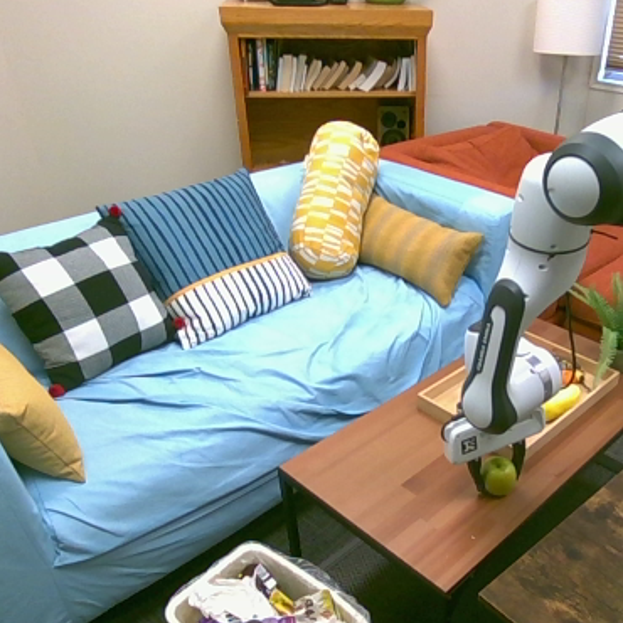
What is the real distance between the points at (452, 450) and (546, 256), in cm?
41.6
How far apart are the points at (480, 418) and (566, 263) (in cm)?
26.9
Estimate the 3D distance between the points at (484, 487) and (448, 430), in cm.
15.8
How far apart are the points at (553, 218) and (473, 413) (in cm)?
32.4
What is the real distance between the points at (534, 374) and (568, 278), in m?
0.17
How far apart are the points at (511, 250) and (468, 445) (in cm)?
39.1
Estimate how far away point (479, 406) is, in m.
1.03
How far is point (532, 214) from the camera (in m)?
0.89
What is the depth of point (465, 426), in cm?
118.5
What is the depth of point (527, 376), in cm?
103.9
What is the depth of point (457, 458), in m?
1.20
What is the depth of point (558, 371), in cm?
107.6
